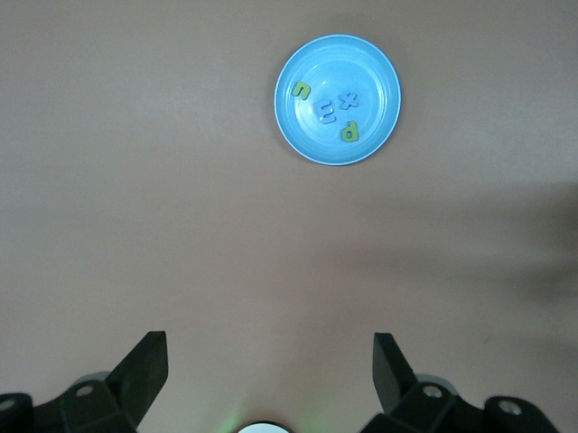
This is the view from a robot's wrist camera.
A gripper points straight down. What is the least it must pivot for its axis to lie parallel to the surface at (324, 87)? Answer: 89°.
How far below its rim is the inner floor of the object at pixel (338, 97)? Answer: 0.6 inches.
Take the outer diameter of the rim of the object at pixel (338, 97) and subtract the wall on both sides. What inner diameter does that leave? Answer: 7.4 inches.
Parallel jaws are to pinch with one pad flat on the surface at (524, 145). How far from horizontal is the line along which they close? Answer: 90°.
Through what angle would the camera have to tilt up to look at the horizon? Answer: 78°.
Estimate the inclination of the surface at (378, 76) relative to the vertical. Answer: 66°.
